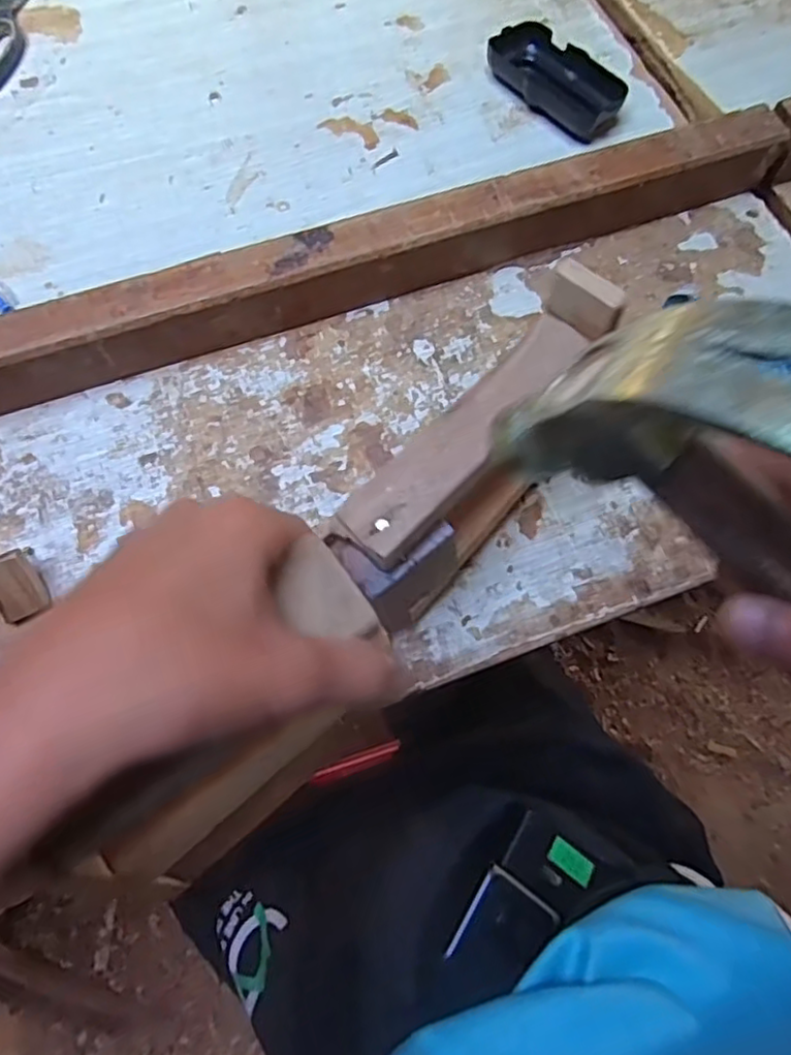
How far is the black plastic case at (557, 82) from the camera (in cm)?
51.1
